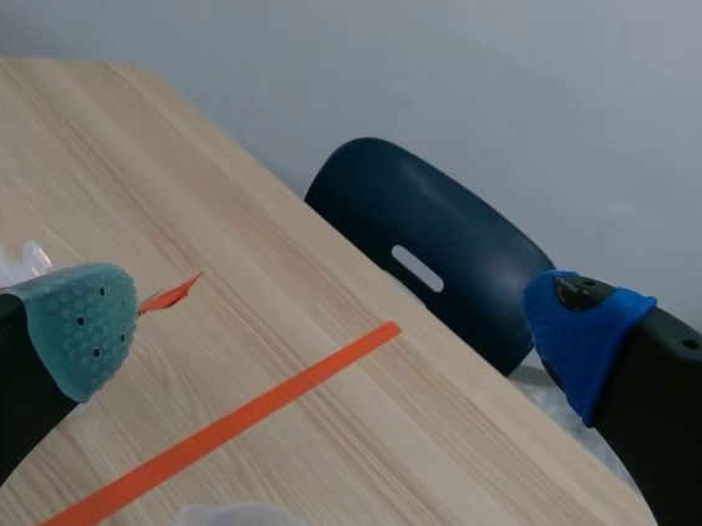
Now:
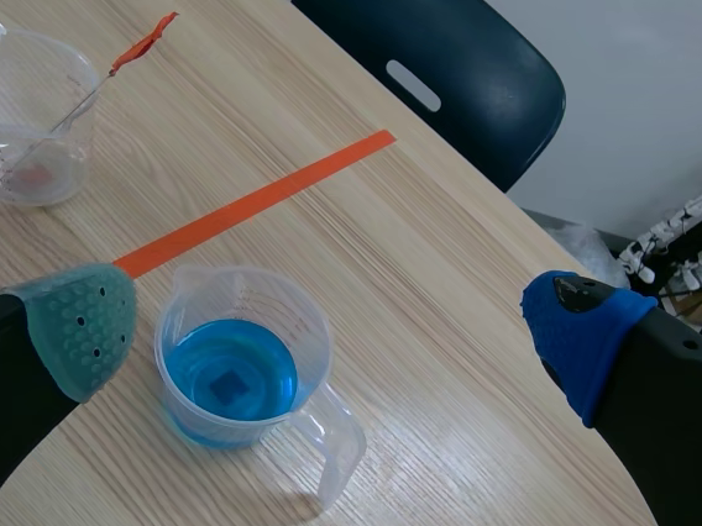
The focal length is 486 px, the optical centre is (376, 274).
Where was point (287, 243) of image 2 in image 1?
[292, 450]
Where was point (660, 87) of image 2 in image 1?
[651, 252]
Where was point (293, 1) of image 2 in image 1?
[306, 200]
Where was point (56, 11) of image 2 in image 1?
[97, 225]
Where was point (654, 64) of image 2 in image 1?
[642, 233]
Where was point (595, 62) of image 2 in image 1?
[586, 232]
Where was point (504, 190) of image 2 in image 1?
[507, 374]
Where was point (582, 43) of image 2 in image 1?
[572, 217]
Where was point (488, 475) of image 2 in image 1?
out of view
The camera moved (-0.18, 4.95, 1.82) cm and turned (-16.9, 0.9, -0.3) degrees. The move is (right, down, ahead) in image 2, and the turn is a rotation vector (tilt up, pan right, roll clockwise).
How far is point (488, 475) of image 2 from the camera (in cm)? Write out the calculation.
Match in image 1: out of view, so can't triangulate
Depth by eye ≈ 36.6 cm
